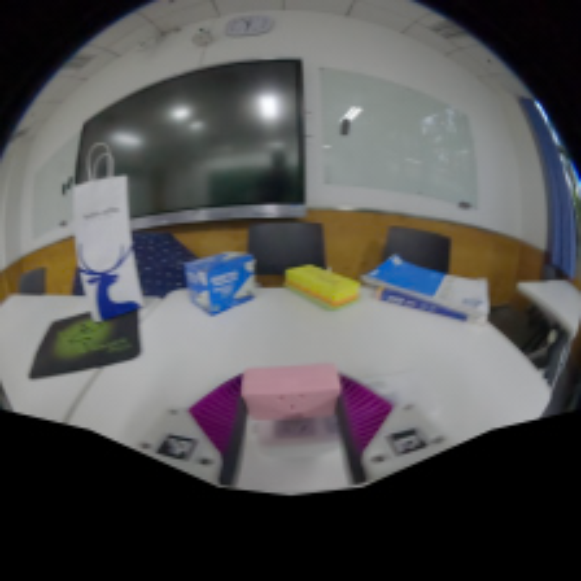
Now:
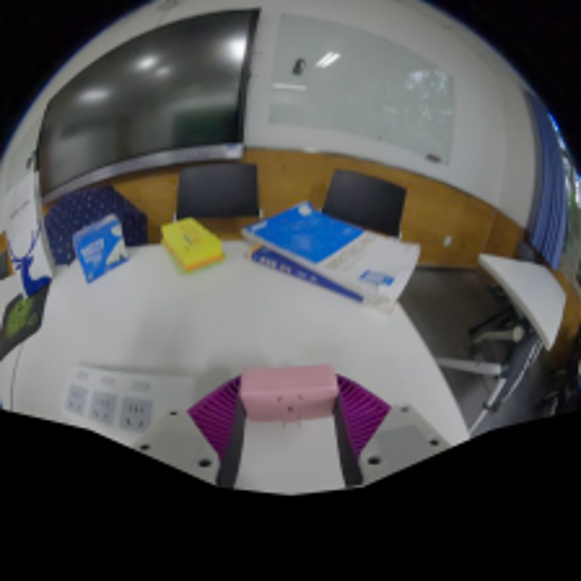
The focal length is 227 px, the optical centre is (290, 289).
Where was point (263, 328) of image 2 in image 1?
[420, 342]
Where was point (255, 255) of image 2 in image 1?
[383, 295]
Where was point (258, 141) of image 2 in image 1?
[316, 201]
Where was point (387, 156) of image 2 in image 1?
[427, 209]
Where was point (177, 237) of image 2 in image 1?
[310, 279]
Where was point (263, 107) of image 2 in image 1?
[318, 168]
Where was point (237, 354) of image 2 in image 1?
[414, 359]
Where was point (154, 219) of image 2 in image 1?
hidden
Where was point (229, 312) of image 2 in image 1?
[390, 334]
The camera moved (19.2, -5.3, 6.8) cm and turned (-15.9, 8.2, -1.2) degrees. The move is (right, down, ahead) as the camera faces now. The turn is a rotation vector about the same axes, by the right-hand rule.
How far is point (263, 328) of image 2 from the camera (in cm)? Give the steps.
Same point in image 1: (420, 342)
Lens distortion: too large to triangulate
Depth ≈ 28.1 cm
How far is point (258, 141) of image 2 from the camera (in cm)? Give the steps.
Same point in image 1: (316, 201)
Lens distortion: too large to triangulate
Depth ≈ 113.3 cm
